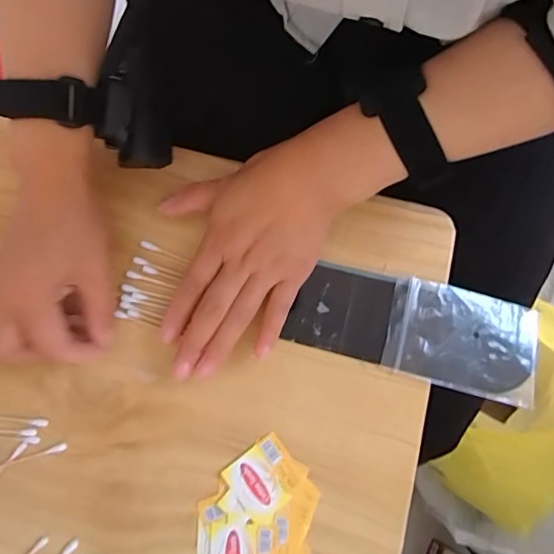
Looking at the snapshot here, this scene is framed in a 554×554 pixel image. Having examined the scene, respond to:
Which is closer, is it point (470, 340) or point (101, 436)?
point (101, 436)

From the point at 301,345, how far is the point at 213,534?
5.18 inches

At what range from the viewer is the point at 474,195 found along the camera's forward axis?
15.00 inches

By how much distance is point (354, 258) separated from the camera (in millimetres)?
339

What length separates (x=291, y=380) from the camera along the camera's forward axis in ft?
1.070

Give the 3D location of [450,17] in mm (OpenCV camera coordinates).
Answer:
(79, -121, 217)

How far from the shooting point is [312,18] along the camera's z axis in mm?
318

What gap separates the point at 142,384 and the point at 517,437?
1.759 ft

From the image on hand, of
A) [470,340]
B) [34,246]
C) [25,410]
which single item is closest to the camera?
[34,246]

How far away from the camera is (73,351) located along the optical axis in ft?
0.932

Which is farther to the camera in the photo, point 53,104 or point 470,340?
point 470,340

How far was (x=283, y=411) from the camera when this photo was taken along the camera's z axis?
32.2cm

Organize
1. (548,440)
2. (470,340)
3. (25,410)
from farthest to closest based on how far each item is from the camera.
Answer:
(548,440) → (470,340) → (25,410)

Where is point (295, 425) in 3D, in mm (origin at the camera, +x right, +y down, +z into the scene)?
(10, 97, 322)

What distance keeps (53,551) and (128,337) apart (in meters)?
0.139

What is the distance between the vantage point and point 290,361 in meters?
0.327

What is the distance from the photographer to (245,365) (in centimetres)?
31.8

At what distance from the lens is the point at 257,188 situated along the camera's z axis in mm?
290

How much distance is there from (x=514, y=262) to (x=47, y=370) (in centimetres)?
36.1

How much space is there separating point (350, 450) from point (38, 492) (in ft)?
0.674

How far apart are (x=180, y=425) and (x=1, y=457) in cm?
11.9

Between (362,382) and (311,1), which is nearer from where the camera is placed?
(311,1)

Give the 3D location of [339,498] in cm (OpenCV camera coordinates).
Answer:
(3.7, 14.1, 31.7)
